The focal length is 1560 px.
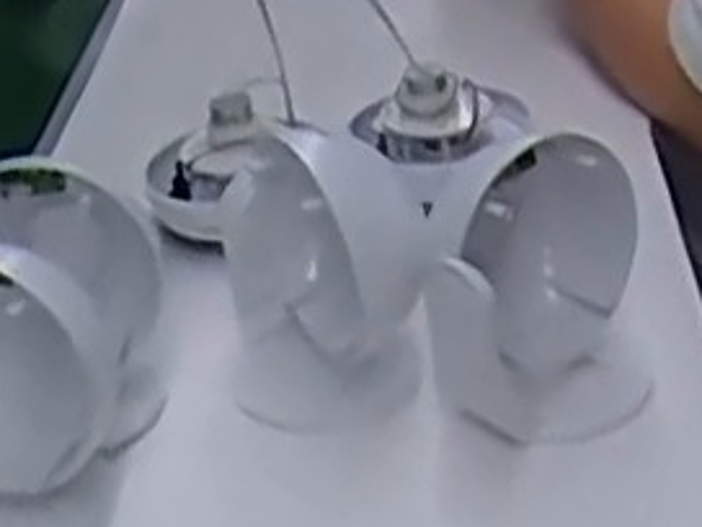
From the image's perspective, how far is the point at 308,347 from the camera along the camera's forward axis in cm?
75.4

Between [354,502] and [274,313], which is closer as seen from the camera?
[354,502]

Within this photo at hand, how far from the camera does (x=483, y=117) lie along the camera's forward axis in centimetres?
90.8

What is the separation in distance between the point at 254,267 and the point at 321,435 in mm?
105

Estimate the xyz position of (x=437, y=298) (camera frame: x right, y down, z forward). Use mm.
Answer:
(38, 15, 687)

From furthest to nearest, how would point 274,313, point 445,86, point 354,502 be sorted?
point 445,86 → point 274,313 → point 354,502

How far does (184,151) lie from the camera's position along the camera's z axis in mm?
891

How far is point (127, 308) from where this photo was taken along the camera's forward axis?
753mm

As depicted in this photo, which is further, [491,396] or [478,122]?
[478,122]

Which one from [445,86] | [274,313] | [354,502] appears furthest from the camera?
[445,86]

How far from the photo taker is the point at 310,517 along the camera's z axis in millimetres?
675

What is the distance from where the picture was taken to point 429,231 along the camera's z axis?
689 mm

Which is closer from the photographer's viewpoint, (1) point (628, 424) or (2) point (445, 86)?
(1) point (628, 424)

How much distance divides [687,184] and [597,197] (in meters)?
0.357

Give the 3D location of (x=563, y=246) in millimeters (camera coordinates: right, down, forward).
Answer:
(98, -8, 717)

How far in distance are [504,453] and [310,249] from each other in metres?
0.146

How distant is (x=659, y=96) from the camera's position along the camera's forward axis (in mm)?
1043

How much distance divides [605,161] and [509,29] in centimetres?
47.7

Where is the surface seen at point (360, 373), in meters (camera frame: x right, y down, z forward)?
(0.004, 0.051, 0.733)

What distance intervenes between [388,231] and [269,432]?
0.381ft

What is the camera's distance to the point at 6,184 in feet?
2.385

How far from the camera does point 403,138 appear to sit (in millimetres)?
888

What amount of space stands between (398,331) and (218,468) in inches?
4.00
